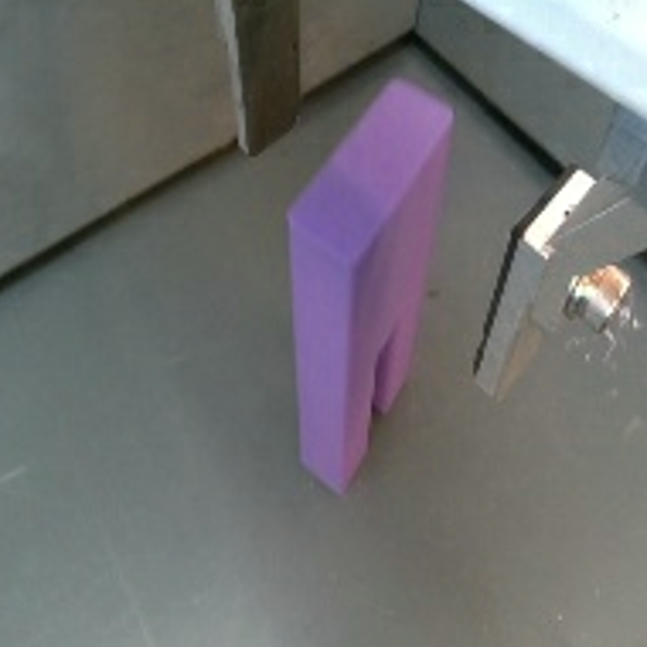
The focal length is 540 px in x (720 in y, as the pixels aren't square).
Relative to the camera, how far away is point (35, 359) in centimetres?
23.0

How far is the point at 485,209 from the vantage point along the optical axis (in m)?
0.272

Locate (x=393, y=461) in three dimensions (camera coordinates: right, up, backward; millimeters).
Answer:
(28, -41, -209)

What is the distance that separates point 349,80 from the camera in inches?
12.55

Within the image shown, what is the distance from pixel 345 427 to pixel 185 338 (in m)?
0.095

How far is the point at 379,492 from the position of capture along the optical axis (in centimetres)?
20.3

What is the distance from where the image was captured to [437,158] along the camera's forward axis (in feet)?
0.485

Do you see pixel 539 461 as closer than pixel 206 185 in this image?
Yes

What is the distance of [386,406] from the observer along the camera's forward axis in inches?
8.51

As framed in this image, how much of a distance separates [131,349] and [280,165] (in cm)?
10.8

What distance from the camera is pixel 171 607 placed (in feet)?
0.604

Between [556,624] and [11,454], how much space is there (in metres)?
0.210

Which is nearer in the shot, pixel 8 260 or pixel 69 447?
pixel 69 447

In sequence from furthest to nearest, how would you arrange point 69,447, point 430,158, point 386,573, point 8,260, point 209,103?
point 209,103 > point 8,260 > point 69,447 > point 386,573 > point 430,158

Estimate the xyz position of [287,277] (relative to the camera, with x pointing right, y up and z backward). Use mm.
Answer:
(-17, 16, -251)

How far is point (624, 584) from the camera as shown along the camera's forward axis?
7.38 inches

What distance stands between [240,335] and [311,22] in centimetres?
14.8

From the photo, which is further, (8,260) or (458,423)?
(8,260)

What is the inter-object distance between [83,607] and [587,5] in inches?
7.71

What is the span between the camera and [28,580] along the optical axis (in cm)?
18.8

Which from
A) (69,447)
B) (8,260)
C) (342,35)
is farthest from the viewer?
(342,35)

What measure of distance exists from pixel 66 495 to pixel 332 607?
105 mm

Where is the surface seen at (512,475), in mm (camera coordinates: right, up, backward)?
(74, -45, -207)
